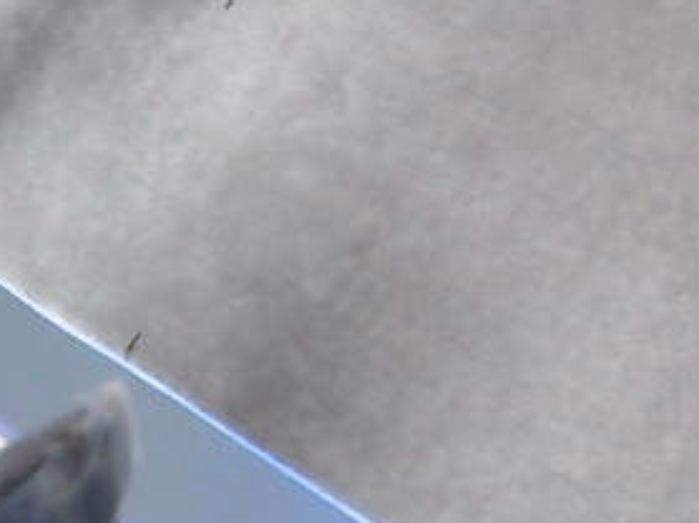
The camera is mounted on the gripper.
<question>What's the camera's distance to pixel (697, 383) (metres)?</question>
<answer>0.346 m</answer>
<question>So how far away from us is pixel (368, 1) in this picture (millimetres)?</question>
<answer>478 mm</answer>
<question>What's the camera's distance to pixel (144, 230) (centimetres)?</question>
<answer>49.0 cm</answer>
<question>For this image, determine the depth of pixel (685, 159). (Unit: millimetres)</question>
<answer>377 mm</answer>
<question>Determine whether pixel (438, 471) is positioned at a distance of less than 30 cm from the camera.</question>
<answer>No</answer>
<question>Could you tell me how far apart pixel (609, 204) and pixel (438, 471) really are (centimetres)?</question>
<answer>10.8 cm</answer>
